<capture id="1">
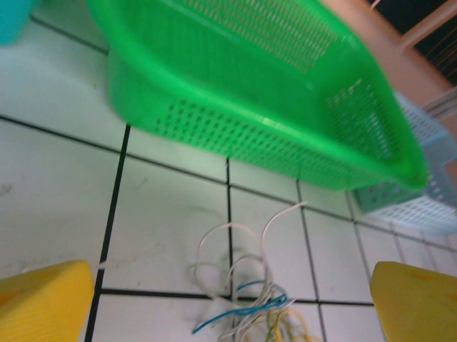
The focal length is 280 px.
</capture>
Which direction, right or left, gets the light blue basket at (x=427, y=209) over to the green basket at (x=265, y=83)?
Left.
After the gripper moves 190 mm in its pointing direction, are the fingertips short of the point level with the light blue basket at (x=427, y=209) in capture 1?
Yes.
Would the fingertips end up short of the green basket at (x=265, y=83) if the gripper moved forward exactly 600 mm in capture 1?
No.
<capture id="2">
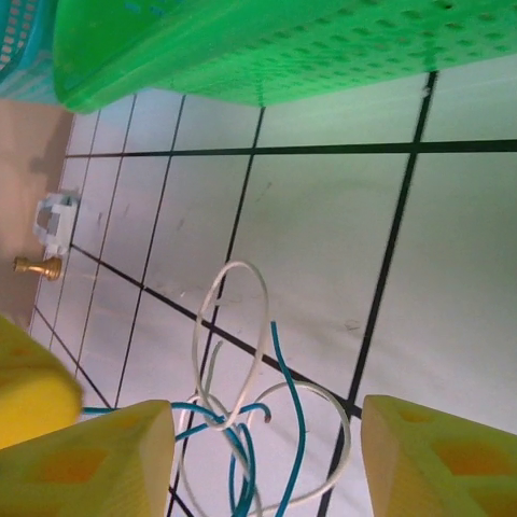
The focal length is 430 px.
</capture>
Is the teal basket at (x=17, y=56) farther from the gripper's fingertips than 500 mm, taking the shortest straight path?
No.
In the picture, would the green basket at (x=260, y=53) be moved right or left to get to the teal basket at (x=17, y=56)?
Left.
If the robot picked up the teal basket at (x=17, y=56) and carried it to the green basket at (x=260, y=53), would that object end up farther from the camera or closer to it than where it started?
Closer.
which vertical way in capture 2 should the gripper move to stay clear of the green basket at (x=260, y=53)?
Down.
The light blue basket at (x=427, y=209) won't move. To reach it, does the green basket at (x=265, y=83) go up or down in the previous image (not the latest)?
Down.
